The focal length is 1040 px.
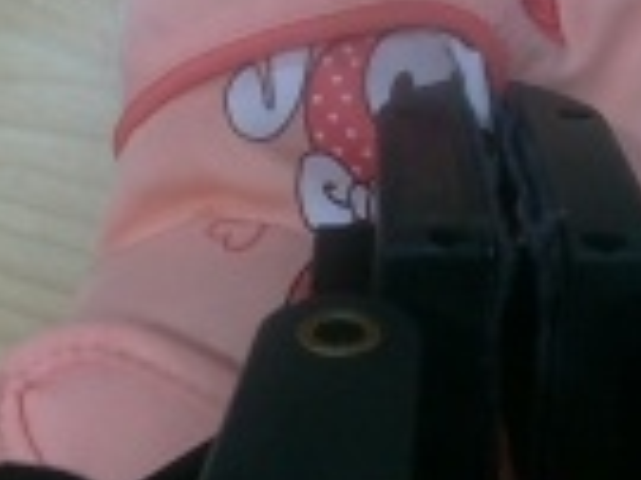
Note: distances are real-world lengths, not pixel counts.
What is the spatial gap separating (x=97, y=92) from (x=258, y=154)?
0.082m

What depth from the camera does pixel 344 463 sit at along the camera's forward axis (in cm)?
6.2

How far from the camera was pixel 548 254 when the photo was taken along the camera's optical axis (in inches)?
3.18

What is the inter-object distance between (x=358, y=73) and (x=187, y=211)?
2.8 cm

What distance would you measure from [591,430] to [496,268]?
14mm

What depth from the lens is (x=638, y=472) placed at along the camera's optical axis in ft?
0.264

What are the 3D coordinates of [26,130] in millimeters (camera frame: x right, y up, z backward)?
(-57, 22, -202)

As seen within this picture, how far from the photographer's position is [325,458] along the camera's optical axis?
6.2 centimetres

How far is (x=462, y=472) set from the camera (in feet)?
0.276

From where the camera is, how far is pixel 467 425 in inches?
3.27

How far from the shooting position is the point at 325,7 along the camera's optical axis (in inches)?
5.44

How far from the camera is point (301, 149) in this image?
13.0 centimetres

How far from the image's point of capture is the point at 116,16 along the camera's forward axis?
0.209 meters

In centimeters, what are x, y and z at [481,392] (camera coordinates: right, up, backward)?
(1.3, -1.2, -8.3)

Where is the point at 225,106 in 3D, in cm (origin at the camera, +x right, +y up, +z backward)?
(-1.3, 1.8, -13.8)
